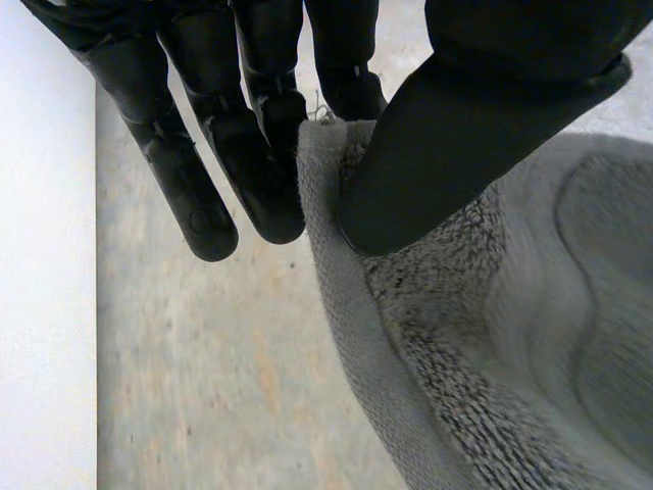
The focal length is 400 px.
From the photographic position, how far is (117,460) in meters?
0.462

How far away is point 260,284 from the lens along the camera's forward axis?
52.5cm

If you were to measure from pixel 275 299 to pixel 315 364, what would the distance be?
9.7cm

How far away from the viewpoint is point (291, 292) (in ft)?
1.703

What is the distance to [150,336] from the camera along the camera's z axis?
512 millimetres

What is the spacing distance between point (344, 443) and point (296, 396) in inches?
2.99

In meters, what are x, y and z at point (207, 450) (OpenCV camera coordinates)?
(-0.139, 0.234, 0.460)

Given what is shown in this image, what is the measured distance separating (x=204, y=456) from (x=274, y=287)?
213 mm

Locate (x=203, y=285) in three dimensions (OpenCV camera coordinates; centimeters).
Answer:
(-16.4, 4.9, 53.0)

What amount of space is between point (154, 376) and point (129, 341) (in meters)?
0.059

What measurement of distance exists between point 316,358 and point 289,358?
3.4 centimetres

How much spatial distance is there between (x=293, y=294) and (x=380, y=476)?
0.232 metres

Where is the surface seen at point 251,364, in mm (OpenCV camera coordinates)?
(-93, 143, 492)

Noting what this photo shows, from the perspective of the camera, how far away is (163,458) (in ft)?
1.508

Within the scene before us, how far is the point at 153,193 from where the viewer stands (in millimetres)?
580

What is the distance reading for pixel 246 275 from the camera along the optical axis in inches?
20.90

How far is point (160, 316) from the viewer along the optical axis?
520 mm

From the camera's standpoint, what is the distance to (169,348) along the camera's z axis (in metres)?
0.505
